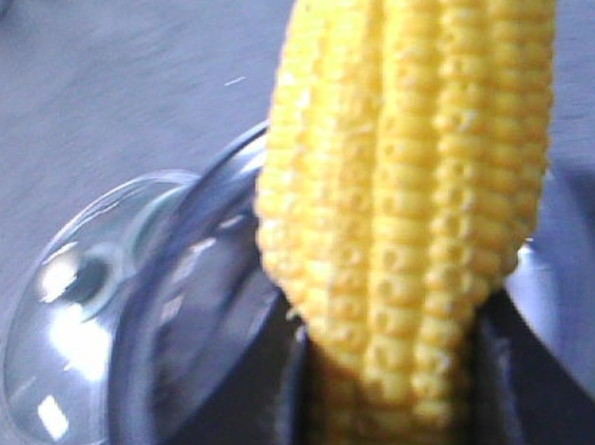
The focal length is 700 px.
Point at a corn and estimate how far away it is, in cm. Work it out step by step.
Position in the image: (400, 181)
Edges: (269, 127), (541, 172)
Apparent size = sqrt((541 - 269)^2 + (172 - 127)^2) = 276 px
Real size: about 3.9 cm
Depth = focal length * real size / apparent size = 700 * 3.9 / 276 = 9.9 cm
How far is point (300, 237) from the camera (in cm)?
9.4
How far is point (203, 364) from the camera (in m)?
0.360
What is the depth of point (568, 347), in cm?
24.3
